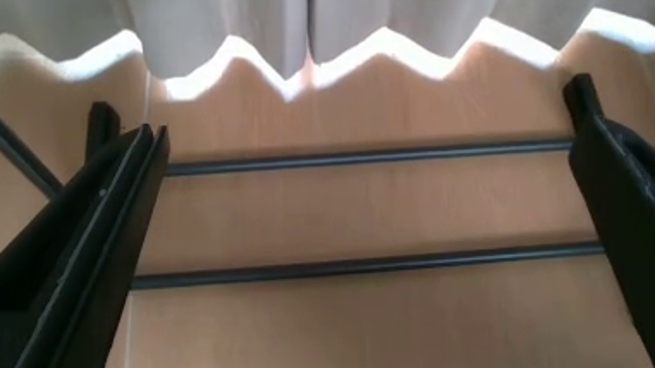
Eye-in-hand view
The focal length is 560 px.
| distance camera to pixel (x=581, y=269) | 31.2 inches |
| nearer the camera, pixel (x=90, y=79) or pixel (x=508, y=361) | pixel (x=508, y=361) |
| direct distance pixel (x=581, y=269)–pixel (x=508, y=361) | 6.9 inches |
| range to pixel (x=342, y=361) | 28.9 inches |
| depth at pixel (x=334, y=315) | 29.9 inches |
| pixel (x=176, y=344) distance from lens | 29.1 inches |
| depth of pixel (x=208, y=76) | 36.2 inches |
